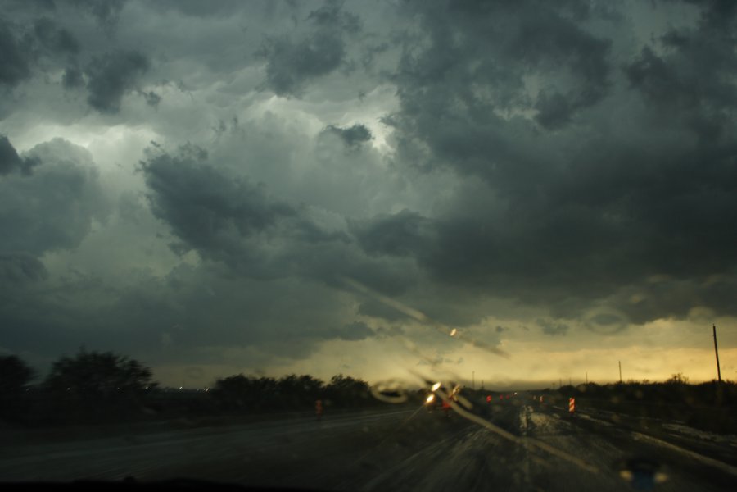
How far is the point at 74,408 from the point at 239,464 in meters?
18.4

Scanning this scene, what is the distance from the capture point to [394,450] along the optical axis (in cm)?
1692

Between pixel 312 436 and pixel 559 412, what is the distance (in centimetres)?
3509

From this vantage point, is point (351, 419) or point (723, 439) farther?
point (351, 419)

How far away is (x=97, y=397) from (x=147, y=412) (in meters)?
3.10

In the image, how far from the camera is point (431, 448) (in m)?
17.6

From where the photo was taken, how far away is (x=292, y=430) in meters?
26.1

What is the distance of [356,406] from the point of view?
7044 cm

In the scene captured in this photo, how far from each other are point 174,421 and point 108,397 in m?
3.83

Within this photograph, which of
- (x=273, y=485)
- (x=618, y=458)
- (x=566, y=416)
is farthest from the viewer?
(x=566, y=416)

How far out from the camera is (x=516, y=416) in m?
41.5

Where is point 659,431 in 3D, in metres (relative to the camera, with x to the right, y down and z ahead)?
(12.53, 7.98, 26.48)

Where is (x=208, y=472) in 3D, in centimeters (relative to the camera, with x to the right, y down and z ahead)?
(-311, 439, 1195)

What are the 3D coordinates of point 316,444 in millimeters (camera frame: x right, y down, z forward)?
(-1573, 6009, 18625)

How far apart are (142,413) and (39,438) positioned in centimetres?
1244

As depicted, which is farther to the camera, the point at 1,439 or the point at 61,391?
the point at 61,391

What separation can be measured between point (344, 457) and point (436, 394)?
25.4m

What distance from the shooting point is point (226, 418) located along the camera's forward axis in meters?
36.4

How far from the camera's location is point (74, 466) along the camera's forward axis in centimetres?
1283

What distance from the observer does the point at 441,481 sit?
11.1m

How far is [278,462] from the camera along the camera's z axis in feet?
45.0

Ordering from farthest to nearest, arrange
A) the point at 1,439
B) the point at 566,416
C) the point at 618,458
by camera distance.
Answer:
the point at 566,416
the point at 1,439
the point at 618,458
